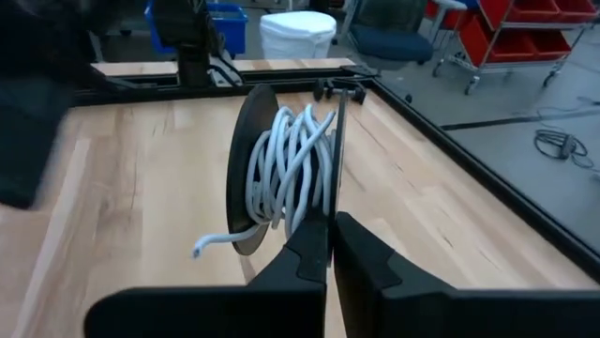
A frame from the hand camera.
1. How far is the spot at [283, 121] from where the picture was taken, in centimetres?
Somewhere near 12.5 centimetres.
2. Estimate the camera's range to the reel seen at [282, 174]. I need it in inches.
Somewhere near 4.6 inches.
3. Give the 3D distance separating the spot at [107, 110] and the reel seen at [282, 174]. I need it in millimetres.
They're about 493 millimetres apart.
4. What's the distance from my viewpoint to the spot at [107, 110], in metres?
Roughly 0.489 metres.
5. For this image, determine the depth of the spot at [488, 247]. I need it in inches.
It's roughly 13.7 inches from the lens.
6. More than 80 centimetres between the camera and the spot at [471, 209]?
no
